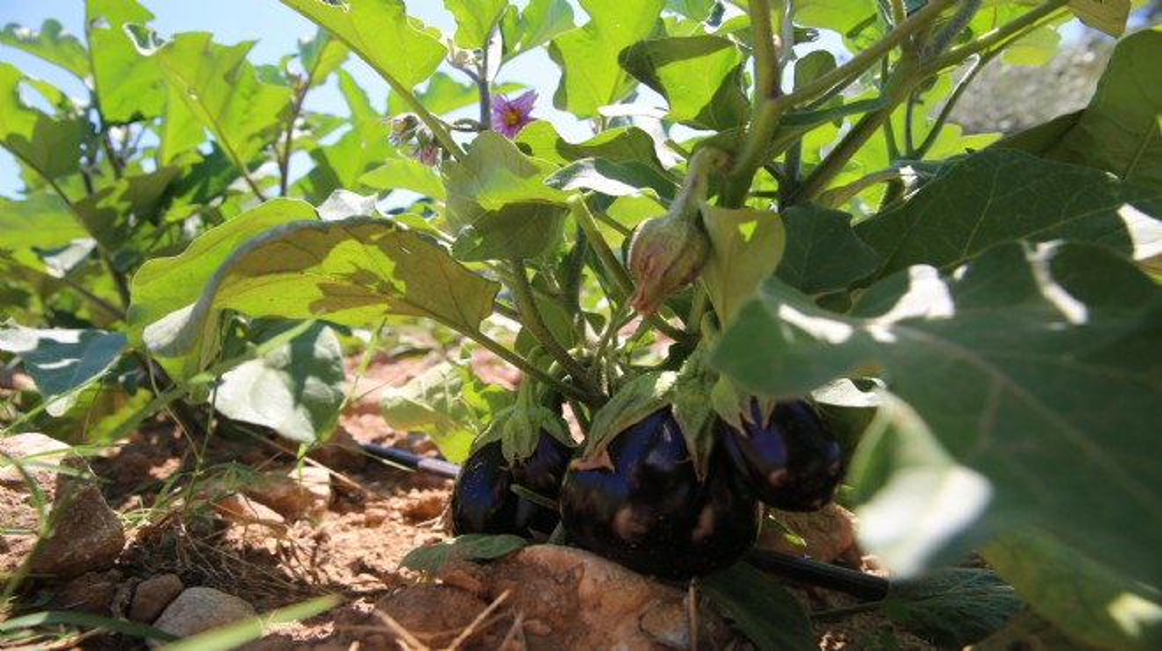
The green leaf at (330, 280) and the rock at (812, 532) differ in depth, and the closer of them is the green leaf.
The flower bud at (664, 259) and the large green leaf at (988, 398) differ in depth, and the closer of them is the large green leaf.
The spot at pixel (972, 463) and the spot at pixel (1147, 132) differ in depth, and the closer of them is the spot at pixel (972, 463).
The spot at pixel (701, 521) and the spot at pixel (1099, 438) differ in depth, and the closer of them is the spot at pixel (1099, 438).
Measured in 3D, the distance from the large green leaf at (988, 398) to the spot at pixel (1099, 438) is 3.4 centimetres.
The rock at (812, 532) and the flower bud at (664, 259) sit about 27.9 centimetres from each other.
